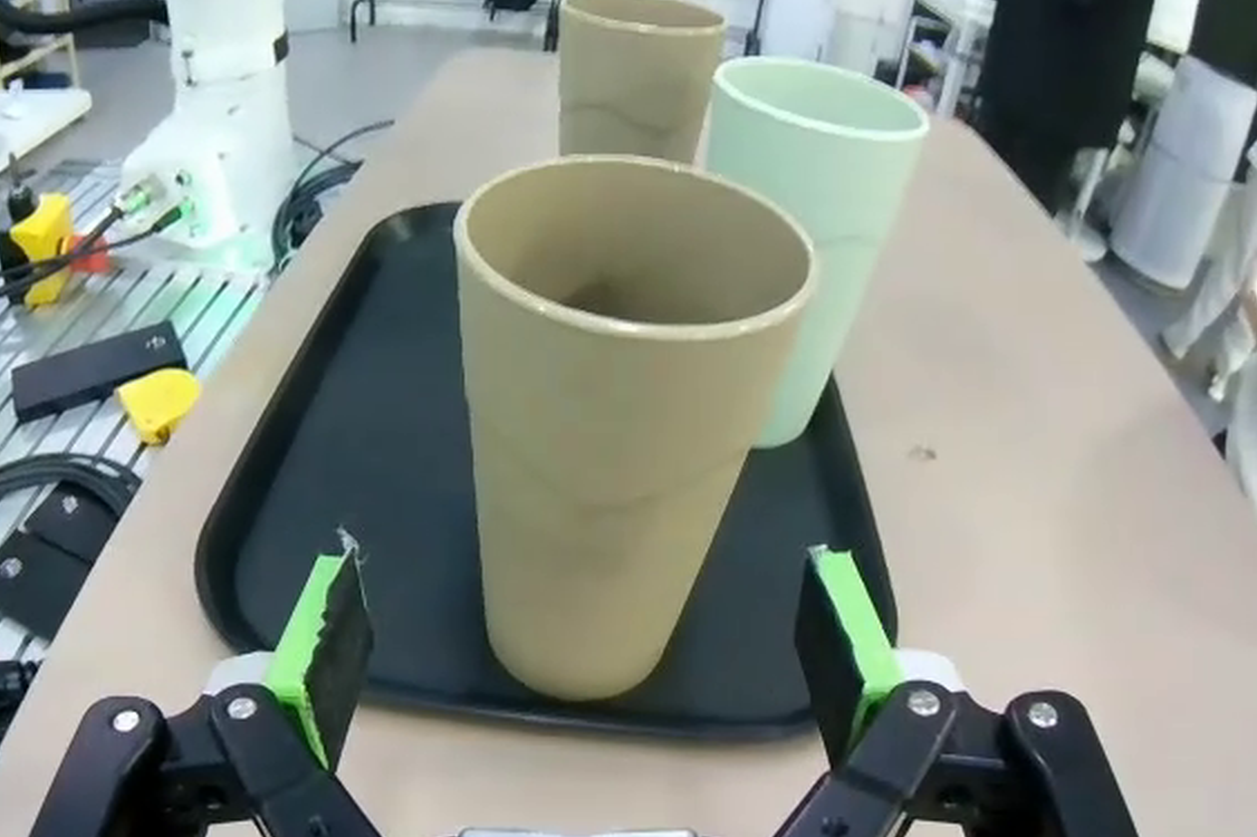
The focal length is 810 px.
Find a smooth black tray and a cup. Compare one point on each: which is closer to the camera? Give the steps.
Smooth black tray: pixel (360, 447), depth ≈ 34.4 cm
Cup: pixel (637, 291), depth ≈ 23.8 cm
Depths: 23.8 < 34.4
Closer to the camera: cup
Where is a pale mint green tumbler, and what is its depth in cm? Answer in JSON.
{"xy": [816, 137], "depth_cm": 26.2}
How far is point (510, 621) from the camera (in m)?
0.240
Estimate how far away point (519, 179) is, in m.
0.206
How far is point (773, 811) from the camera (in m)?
0.227
